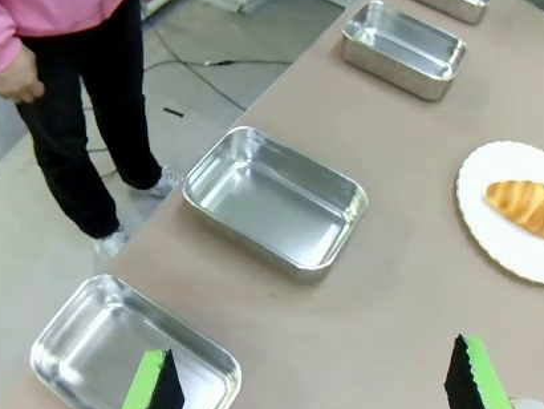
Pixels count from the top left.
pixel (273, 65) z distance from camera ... 6.4 feet
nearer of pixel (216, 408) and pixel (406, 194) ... pixel (216, 408)
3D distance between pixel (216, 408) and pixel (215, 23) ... 6.4 feet
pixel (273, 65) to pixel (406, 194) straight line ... 4.8 feet
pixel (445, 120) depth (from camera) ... 2.2 feet
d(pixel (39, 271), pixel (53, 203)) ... 0.9 feet
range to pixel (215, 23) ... 6.8 feet
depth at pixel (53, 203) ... 5.1 feet
